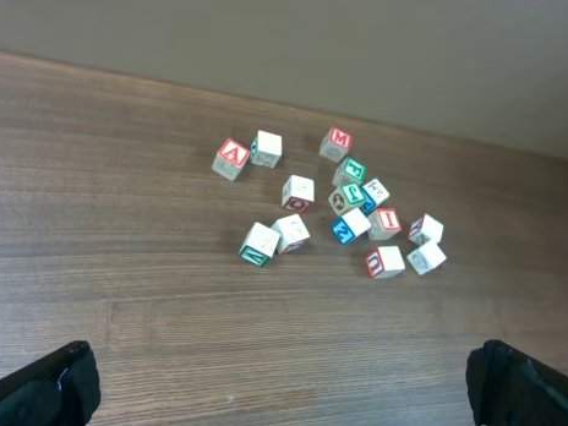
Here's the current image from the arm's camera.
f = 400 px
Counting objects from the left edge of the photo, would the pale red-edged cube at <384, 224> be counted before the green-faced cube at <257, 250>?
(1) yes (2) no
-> 2
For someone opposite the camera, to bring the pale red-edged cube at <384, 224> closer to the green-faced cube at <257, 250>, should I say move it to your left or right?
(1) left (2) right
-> 2
